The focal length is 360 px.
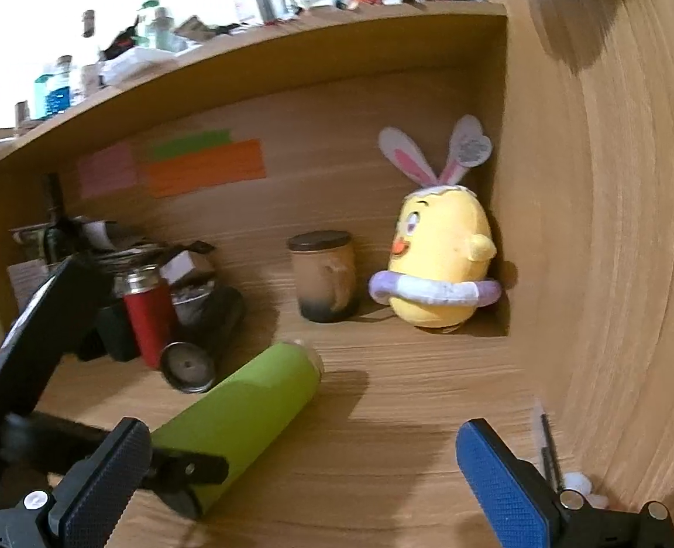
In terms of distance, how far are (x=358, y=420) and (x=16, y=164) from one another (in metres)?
0.647

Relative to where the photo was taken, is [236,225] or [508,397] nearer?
[508,397]

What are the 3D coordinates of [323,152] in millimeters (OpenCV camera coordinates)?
(-18, -184, 524)

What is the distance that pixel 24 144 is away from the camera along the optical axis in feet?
1.097

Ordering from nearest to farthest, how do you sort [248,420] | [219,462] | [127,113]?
1. [219,462]
2. [248,420]
3. [127,113]

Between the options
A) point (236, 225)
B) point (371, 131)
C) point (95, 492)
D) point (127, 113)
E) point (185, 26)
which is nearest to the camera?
point (95, 492)

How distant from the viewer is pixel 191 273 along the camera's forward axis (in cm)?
52.4

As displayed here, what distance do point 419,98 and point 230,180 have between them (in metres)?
0.317

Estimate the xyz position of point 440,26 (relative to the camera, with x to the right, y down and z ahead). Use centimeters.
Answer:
(10.8, -25.0, 29.0)

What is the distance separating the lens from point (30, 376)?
0.104 meters

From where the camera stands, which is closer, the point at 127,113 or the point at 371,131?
the point at 127,113

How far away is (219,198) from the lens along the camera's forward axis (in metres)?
0.560

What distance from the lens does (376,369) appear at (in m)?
0.375

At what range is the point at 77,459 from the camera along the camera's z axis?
10.3 centimetres

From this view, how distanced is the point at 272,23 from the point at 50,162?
511 millimetres

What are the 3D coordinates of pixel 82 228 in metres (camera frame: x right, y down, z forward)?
(-0.383, -0.083, 0.450)

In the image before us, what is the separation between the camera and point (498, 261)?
43.2 centimetres

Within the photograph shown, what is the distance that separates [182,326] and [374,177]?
1.119ft

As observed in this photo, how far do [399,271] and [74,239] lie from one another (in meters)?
0.458

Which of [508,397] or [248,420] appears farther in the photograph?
[508,397]

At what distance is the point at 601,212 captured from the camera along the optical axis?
7.32 inches

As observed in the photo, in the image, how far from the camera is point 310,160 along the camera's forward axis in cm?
53.0

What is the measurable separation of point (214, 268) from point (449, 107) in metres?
0.459
